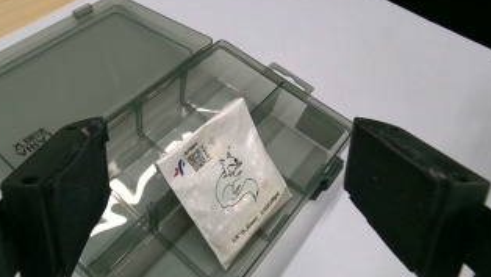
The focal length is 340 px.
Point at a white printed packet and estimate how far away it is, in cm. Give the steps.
Position in the image: (219, 171)
Endpoints: (198, 130), (260, 224)
Apparent size = √((260 − 198)² + (224 − 130)²) = 113 px
Real size ≈ 7.6 cm
Depth = focal length × real size / apparent size = 340 × 7.6 / 113 = 22.9 cm
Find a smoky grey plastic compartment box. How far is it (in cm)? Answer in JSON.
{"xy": [119, 64], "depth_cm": 29.8}
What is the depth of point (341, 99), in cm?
32.0
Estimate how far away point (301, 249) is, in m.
0.233
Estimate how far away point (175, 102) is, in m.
0.285
